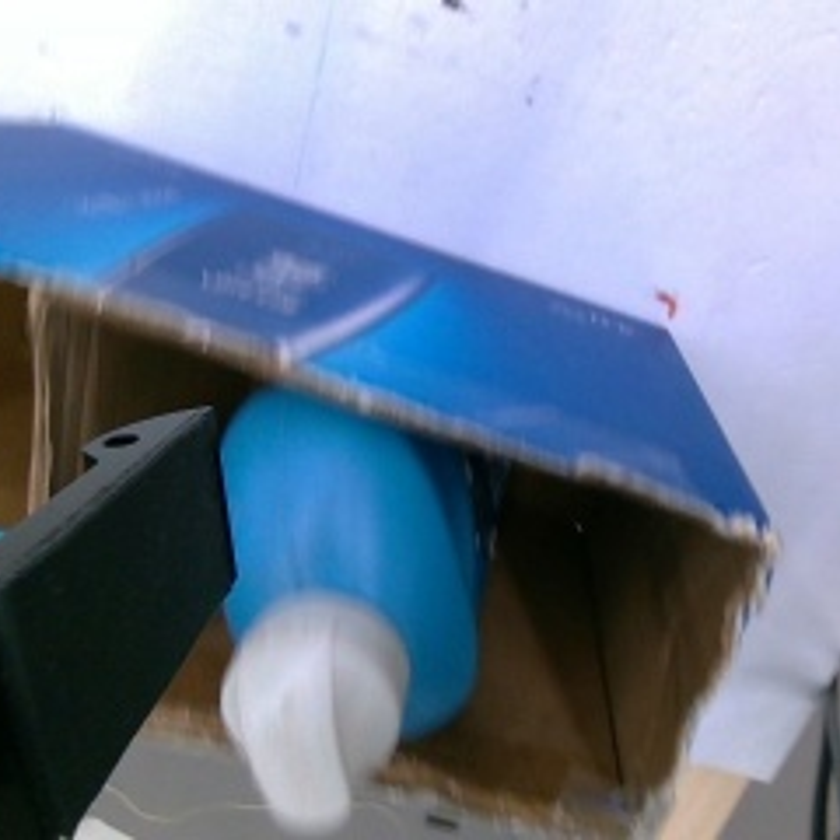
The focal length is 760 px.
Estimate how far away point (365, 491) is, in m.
0.153
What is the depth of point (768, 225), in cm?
29.2
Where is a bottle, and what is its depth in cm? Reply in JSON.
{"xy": [358, 540], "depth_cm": 15.0}
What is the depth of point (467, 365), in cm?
17.8
